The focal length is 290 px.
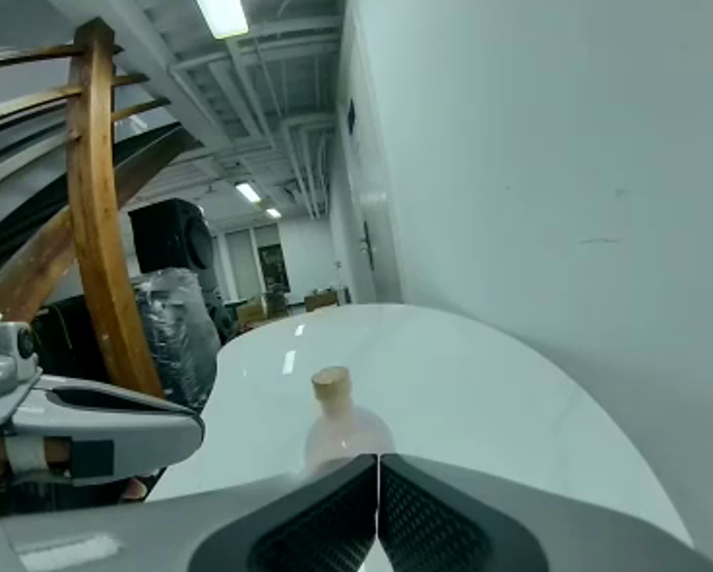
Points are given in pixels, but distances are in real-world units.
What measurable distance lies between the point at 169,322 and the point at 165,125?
2174 mm

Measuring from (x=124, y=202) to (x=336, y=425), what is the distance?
1.764 m

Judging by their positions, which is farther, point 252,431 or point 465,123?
point 465,123

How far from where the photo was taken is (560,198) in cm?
31.3

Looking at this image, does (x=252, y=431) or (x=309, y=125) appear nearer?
(x=252, y=431)

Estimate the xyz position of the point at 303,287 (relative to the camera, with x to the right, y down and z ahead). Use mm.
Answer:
(-717, 21, 3961)

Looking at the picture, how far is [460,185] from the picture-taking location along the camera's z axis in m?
0.569

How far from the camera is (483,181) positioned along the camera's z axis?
0.483 metres

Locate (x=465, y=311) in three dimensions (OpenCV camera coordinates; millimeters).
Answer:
(248, 54, 639)

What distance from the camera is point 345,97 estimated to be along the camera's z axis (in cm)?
168.1

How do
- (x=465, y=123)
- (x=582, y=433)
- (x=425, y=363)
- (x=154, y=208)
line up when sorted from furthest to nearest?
(x=154, y=208) > (x=465, y=123) > (x=425, y=363) > (x=582, y=433)

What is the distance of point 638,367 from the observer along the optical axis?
0.725 feet

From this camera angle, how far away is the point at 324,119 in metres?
2.353

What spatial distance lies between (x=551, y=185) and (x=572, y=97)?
108 mm

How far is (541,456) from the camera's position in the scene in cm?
20.1

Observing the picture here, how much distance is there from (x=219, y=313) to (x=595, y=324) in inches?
110.32

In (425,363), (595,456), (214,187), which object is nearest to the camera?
(595,456)

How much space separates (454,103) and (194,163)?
10.956ft

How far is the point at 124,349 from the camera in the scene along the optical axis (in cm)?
101.1

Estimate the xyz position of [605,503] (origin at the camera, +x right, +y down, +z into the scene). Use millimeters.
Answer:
(177, 151, 134)

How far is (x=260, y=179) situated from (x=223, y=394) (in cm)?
348.2

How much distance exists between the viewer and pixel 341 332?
0.714 meters

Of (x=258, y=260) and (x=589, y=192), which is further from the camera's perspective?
(x=258, y=260)
